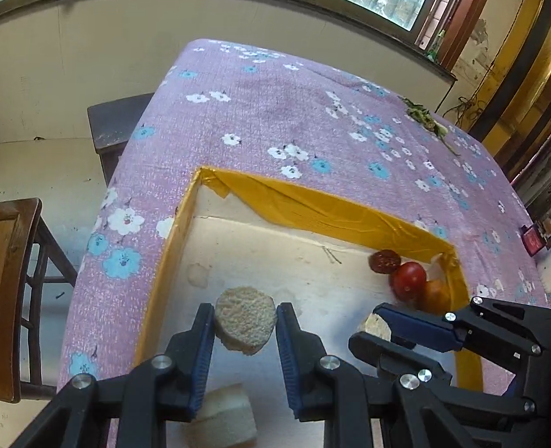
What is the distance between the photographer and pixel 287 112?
322mm

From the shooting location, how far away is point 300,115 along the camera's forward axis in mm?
327

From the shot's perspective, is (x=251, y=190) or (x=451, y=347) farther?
(x=251, y=190)

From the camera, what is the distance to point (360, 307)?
18.4cm

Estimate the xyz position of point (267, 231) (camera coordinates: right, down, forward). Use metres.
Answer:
(-0.006, 0.006, 0.194)

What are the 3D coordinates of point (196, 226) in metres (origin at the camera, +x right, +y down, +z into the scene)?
(-0.053, 0.002, 0.175)

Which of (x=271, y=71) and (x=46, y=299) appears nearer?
(x=271, y=71)

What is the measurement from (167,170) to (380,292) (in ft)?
0.649

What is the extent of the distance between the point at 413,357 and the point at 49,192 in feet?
4.656

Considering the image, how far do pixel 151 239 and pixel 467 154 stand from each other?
70.2 cm

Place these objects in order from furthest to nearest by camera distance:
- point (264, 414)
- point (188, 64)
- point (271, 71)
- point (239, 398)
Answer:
point (271, 71) > point (188, 64) > point (264, 414) > point (239, 398)

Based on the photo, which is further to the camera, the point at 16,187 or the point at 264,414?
the point at 16,187

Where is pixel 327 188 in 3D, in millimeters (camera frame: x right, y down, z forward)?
(50, -34, 257)

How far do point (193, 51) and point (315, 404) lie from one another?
1.652 feet

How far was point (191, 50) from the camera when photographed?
1.274ft

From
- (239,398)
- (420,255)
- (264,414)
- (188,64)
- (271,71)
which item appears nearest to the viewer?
(239,398)

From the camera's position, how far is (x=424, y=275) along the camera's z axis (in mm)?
193

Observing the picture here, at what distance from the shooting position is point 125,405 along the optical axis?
51mm

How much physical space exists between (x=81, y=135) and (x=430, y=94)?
76.64 inches

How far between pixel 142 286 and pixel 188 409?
4.02 inches

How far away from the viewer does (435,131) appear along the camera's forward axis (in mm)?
506

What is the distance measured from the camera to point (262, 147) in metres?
0.267

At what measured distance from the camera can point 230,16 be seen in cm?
84.9
